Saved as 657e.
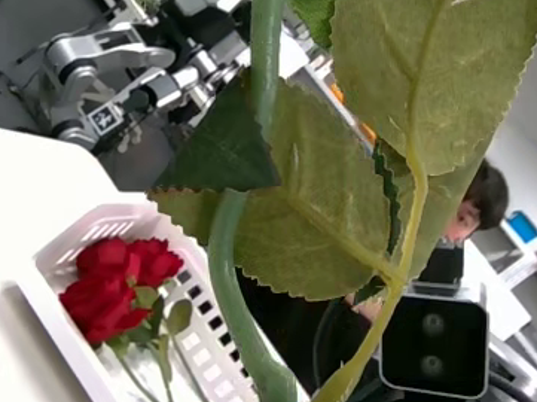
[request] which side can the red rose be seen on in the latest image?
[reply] Left.
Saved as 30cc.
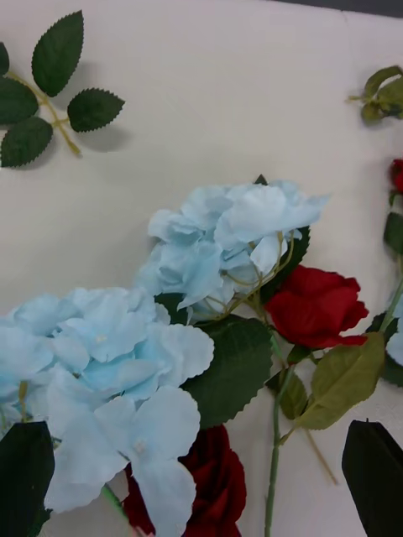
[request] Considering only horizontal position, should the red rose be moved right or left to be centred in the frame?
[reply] Left.
